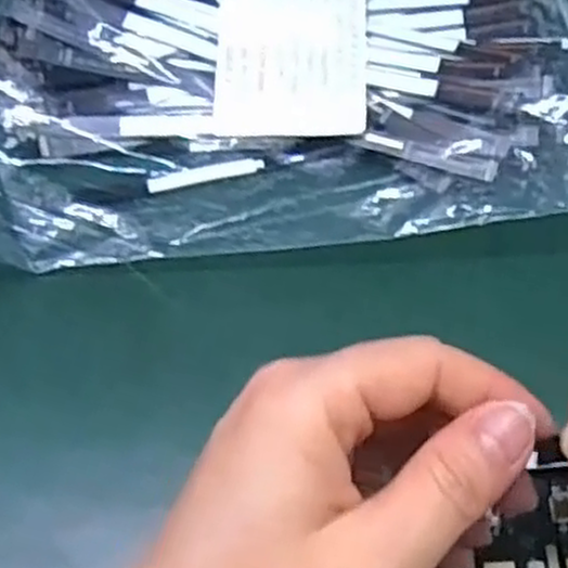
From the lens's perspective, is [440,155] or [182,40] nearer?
[440,155]

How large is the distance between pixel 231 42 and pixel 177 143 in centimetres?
4.0

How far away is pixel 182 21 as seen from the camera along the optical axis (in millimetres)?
299

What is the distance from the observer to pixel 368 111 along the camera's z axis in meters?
0.28

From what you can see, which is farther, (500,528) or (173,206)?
(173,206)

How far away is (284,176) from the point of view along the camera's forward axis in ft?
0.89

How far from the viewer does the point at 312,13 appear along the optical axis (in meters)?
0.29

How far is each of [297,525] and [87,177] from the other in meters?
0.16

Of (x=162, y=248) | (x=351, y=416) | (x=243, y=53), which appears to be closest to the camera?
(x=351, y=416)

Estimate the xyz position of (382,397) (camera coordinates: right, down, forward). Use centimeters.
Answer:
(1.9, 2.2, 16.0)

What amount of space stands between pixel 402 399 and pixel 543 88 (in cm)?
14.2

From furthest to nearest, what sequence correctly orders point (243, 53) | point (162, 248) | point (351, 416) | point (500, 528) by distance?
point (243, 53)
point (162, 248)
point (500, 528)
point (351, 416)

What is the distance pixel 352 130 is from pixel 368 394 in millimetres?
138

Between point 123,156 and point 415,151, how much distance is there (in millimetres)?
94

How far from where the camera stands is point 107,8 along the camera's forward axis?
29.9cm

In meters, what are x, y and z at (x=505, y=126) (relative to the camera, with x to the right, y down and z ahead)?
(0.070, -0.049, 0.260)

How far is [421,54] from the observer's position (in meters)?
0.28

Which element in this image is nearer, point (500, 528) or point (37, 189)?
point (500, 528)

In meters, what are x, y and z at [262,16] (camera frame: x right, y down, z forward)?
(-0.006, -0.091, 0.295)

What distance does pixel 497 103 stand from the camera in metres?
0.26

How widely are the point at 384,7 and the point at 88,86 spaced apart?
0.341 feet

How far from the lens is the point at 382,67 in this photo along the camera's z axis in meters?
0.28

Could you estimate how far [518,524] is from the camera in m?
0.22
